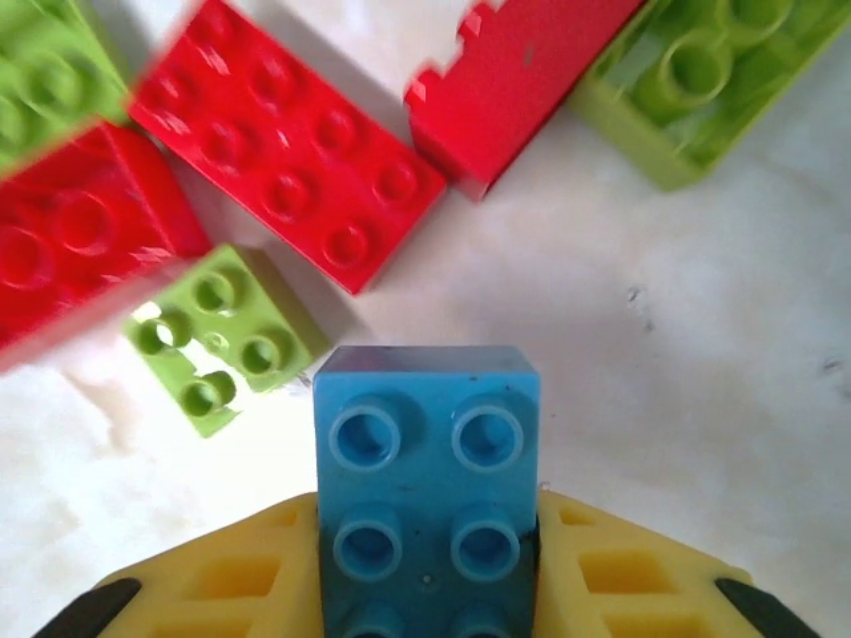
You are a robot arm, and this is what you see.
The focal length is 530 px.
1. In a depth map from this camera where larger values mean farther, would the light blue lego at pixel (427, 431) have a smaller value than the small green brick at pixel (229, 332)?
yes
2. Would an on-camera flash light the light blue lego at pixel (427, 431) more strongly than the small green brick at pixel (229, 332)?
yes
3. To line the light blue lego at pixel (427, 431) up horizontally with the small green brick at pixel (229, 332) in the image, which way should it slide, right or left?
left
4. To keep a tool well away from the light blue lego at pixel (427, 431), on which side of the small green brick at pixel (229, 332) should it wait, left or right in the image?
left
